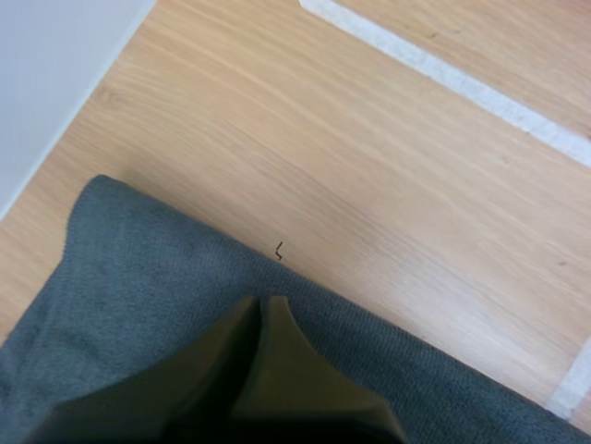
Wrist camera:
Operator: How far does the towel at pixel 138,267 lie from the point of view of this shot?
Robot: 0.188 m
Operator: Find the depth of the point at 499,382.
Robot: 0.174 m
Operator: depth from camera for the point at 79,312
Robot: 0.195 m
Operator: Give the 3D distance separating the point at 79,312 and the towel at pixel 138,267.
Robot: 0.045 m
Operator: Based on this photo, what's the distance between the point at 445,112 and the point at 213,287?
Robot: 0.152 m
Operator: How far back from the lens is the point at 397,23?
Robot: 0.197 m
